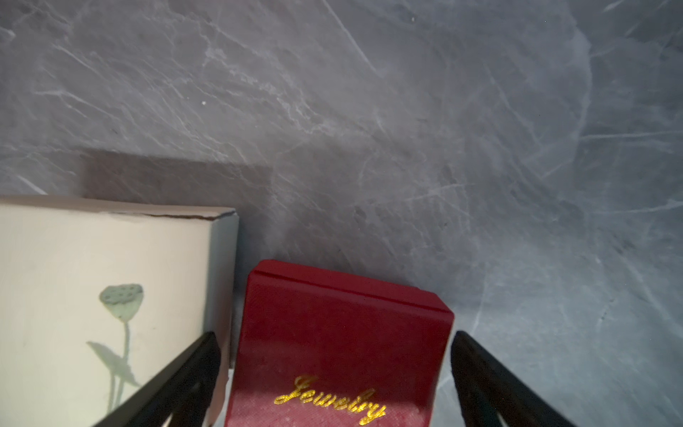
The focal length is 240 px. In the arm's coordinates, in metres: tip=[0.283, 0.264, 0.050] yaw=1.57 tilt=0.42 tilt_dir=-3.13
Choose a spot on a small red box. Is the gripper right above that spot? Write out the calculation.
Small red box: at (340, 333)
Spot straight below the gripper: (335, 344)
Error right in the image ≈ 0.002 m
Error up in the image ≈ 0.006 m
Image right, in the arm's axes = (cos(yaw), sin(yaw)) = (cos(1.57), sin(1.57)) = (0.001, 1.000)
Image up, in the arm's axes = (-sin(yaw), cos(yaw)) = (-1.000, 0.001)
Move = error right * image right + error up * image up = 0.002 * (0.001, 1.000) + 0.006 * (-1.000, 0.001) = (-0.006, 0.002) m
Goal = tip + move = (0.283, 0.264) + (-0.006, 0.002) = (0.277, 0.266) m
Length of the move = sqrt((-0.006)^2 + 0.002^2) = 0.006 m
Lined up (within 0.02 m)? 0.006 < 0.02, so yes
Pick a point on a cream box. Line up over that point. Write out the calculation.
Cream box: at (93, 295)
Spot straight below the gripper: (335, 344)
Error right in the image ≈ -0.093 m
Error up in the image ≈ 0.019 m
Image right, in the arm's axes = (cos(yaw), sin(yaw)) = (cos(1.57), sin(1.57)) = (0.001, 1.000)
Image up, in the arm's axes = (-sin(yaw), cos(yaw)) = (-1.000, 0.001)
Move = error right * image right + error up * image up = -0.093 * (0.001, 1.000) + 0.019 * (-1.000, 0.001) = (-0.019, -0.093) m
Goal = tip + move = (0.283, 0.264) + (-0.019, -0.093) = (0.264, 0.171) m
Length of the move = sqrt((-0.019)^2 + (-0.093)^2) = 0.095 m
Lined up to begin with (within 0.02 m)? 0.095 >= 0.02, so no
